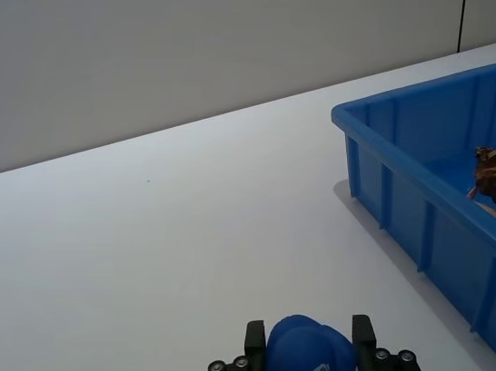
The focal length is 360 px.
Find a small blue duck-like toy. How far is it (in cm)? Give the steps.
Location: (311, 360)
Endpoints: (266, 362), (355, 362)
Apparent size = 355 - 266 = 89 px
True size ≈ 3.8 cm
Distance from the camera = focal length × true size / apparent size = 360 × 3.8 / 89 = 15.4 cm
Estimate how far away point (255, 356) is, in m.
0.154
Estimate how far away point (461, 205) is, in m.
0.152
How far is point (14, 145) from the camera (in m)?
0.415
